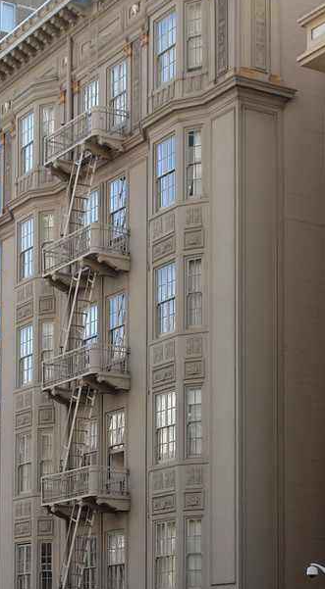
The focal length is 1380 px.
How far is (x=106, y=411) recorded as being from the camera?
38722mm

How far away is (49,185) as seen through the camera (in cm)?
4340

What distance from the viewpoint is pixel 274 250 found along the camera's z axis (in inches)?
1368

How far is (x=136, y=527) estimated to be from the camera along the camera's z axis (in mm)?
36671

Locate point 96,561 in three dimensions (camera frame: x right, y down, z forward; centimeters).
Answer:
(-182, 739, 3813)

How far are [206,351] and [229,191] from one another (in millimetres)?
4055

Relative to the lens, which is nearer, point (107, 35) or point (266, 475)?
point (266, 475)

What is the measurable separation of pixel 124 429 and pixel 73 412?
2.48m

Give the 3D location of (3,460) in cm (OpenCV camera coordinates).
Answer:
(-522, 544, 4529)

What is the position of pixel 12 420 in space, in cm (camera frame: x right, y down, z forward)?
(-485, 409, 4465)

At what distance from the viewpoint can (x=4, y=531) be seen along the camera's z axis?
44596 millimetres

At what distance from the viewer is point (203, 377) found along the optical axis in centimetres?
3468

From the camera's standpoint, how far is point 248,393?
110 feet

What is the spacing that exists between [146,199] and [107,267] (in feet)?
7.62

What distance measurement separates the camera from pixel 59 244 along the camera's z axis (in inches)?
1605

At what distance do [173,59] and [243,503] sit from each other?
1228 centimetres

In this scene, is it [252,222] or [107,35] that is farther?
[107,35]

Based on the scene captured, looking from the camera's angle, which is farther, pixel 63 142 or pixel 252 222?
pixel 63 142

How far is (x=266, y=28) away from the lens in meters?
35.6

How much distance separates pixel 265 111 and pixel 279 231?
10.3 ft

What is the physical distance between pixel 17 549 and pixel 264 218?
15.0 metres
